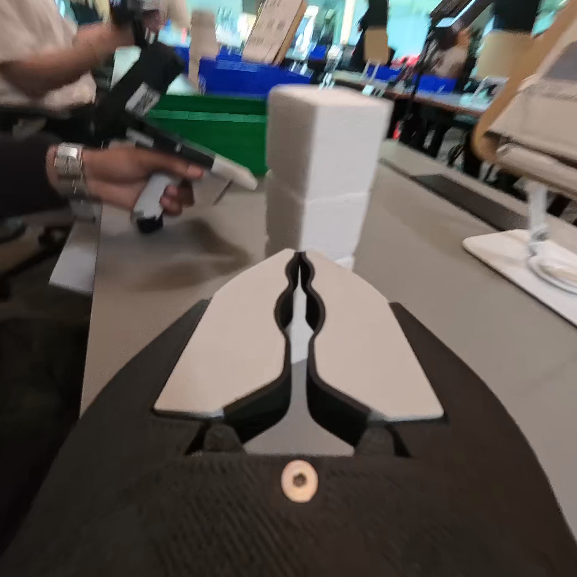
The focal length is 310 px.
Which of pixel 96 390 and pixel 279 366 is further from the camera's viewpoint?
pixel 96 390

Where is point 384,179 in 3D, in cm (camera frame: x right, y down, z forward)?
(20.4, -23.1, 62.3)

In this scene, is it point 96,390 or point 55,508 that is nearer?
point 55,508

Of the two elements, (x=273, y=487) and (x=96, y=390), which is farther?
(x=96, y=390)

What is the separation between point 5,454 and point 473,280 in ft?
1.538

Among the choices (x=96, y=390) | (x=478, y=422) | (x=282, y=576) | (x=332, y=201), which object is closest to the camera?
(x=282, y=576)

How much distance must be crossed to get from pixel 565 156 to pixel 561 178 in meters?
0.027

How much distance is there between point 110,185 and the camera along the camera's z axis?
1.105 feet

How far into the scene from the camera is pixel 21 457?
9.17 inches

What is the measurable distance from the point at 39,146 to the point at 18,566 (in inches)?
15.54

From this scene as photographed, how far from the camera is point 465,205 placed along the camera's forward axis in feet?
1.842

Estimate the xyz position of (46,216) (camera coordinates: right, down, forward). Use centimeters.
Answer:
(-85.5, -26.2, 111.7)

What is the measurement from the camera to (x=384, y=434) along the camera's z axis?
2.44 inches

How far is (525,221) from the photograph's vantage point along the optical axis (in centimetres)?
52.8

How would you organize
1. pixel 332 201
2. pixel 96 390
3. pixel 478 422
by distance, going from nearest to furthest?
pixel 478 422
pixel 332 201
pixel 96 390

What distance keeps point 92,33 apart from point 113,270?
0.840 metres

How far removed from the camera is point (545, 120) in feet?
1.043

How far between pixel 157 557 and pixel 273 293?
0.220 feet

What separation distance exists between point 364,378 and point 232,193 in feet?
1.571

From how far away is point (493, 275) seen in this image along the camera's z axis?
1.277ft

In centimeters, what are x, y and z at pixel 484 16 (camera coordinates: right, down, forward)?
(197.4, -273.9, 281.4)

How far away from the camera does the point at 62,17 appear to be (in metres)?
0.889

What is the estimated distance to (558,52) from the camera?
31.9 centimetres
